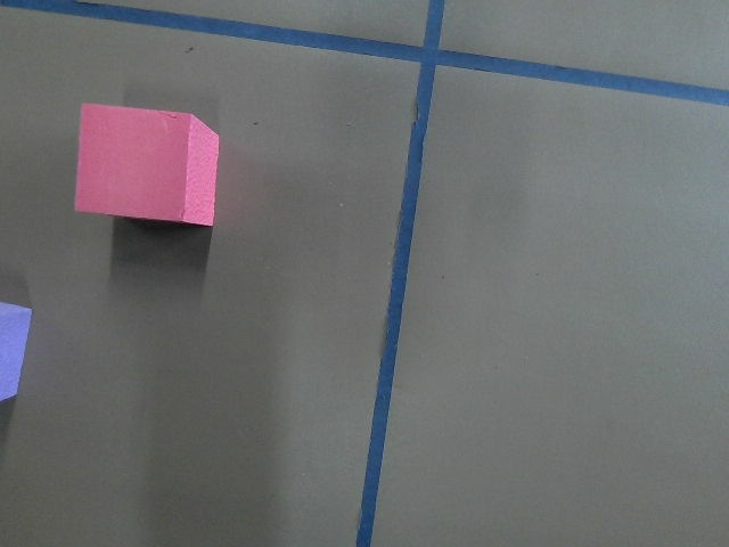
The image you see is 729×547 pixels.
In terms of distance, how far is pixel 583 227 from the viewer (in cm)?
35.8

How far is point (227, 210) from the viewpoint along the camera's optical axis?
1.163 feet

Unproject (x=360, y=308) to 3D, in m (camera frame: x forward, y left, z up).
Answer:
(0.358, 0.004, -0.025)

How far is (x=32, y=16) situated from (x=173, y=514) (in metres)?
0.348

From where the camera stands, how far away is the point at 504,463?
36.3 cm

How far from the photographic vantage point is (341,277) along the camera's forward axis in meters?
0.357

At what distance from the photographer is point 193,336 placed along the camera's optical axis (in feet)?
1.171

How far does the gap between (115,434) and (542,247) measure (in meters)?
0.317

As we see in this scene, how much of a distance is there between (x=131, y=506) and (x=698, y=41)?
0.499m

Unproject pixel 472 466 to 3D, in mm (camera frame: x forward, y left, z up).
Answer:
(363, -73, -134)

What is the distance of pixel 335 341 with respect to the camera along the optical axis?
358 mm

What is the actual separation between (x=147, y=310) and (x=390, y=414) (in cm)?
17.9

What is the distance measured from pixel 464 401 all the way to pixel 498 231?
118mm

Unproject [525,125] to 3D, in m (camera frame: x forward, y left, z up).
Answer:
(0.354, -0.107, 0.098)

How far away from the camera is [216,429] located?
0.359 metres

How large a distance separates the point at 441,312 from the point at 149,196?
0.197 m

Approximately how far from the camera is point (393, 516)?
364 mm

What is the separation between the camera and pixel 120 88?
350mm
